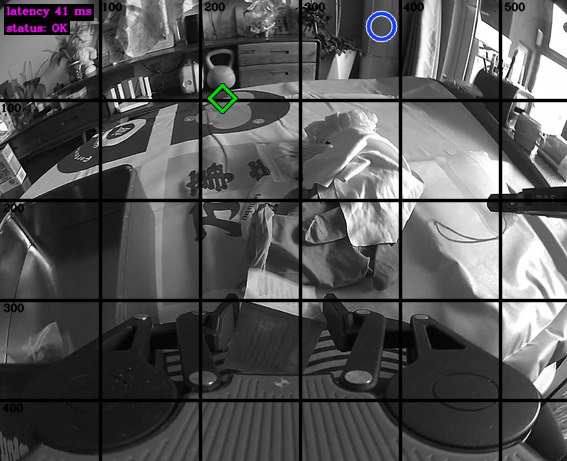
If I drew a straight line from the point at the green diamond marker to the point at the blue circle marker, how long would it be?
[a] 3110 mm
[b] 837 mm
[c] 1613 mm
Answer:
c
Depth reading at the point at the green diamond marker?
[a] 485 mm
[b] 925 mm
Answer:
a
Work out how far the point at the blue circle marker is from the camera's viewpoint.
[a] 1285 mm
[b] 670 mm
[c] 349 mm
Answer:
a
